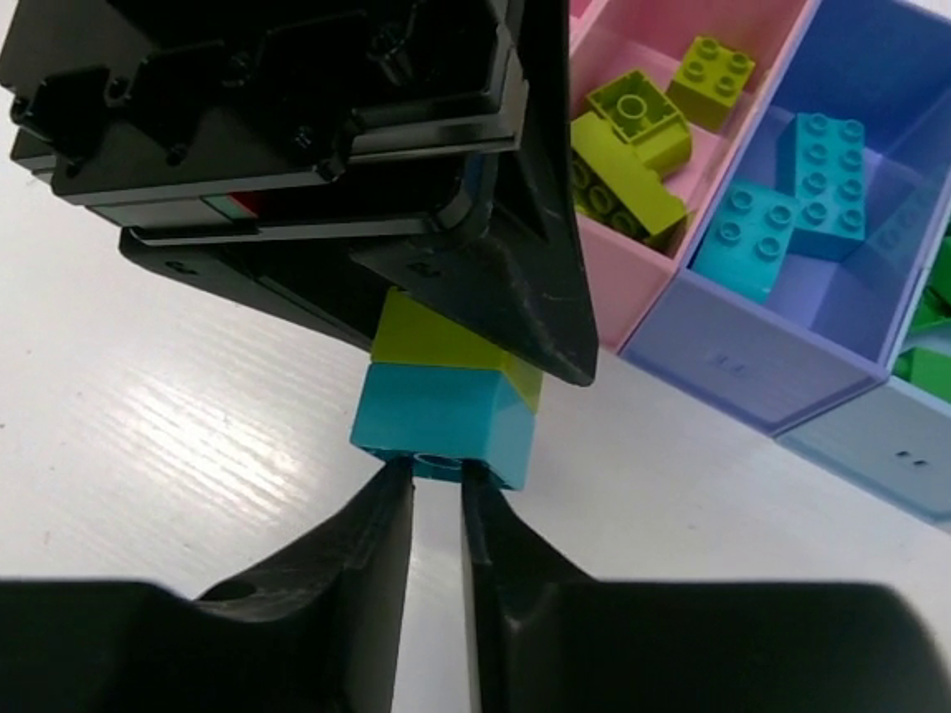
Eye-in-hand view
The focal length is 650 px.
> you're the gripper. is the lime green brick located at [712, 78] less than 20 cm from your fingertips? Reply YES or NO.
NO
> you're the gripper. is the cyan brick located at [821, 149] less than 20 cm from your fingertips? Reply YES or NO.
NO
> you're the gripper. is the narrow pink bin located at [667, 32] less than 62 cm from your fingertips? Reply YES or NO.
YES
